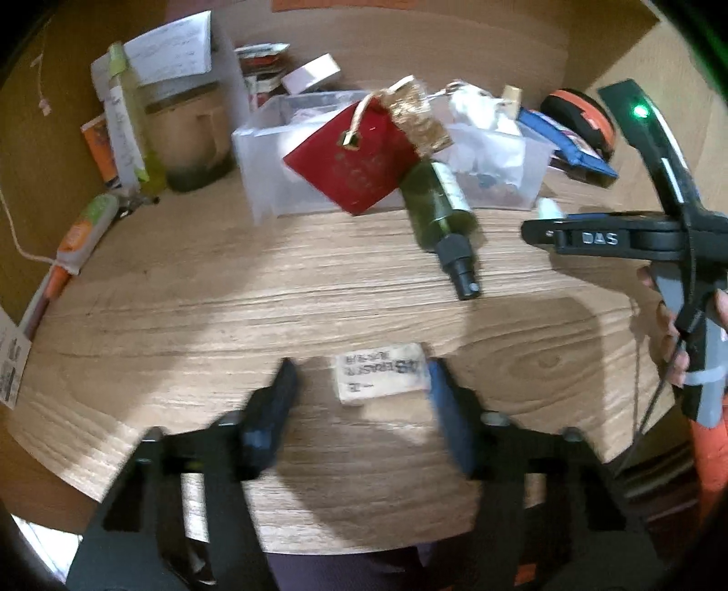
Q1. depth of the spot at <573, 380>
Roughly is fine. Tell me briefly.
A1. I'd estimate 12 centimetres.

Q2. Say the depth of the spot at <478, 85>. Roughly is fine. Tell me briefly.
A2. Roughly 35 centimetres.

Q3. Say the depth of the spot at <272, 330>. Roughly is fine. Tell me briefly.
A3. Estimated at 14 centimetres.

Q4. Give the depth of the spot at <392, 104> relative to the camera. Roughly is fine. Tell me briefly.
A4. Close to 13 centimetres.

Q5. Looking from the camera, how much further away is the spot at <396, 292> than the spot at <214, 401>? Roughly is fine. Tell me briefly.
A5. That's about 5 centimetres.

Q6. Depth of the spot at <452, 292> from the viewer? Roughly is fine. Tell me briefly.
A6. I'd say 16 centimetres.

